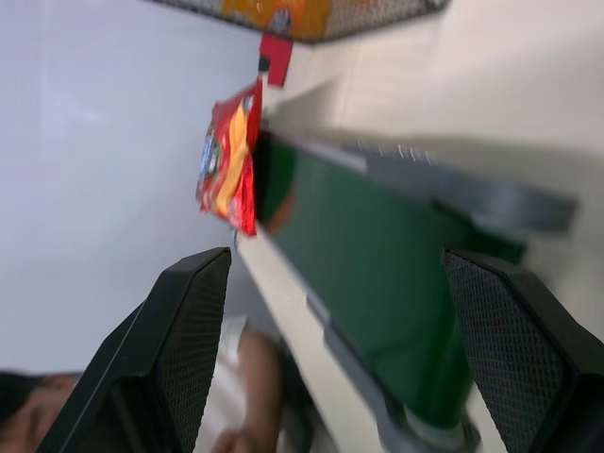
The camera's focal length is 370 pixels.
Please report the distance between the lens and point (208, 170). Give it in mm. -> 442 millimetres
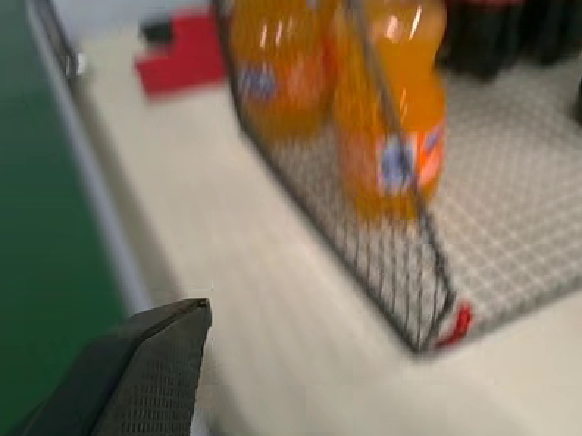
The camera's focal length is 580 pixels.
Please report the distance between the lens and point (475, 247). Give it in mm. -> 334 millimetres
